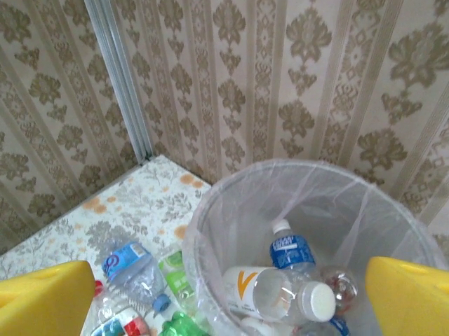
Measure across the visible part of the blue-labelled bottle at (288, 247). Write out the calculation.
Actual size ≈ 6.2 cm
Edge pixels: (270, 254), (307, 241)
Apparent size = √((307 - 270)² + (254 - 241)²) = 39 px
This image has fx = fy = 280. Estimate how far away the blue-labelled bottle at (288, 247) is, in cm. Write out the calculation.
Distance = focal length · actual size / apparent size = 280 · 6.2 / 39 = 44.5 cm
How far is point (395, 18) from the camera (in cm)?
30.7
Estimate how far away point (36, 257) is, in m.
0.621
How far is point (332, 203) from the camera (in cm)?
40.8
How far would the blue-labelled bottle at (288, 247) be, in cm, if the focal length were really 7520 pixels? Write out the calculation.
Distance = focal length · actual size / apparent size = 7520 · 6.2 / 39 = 1195.5 cm
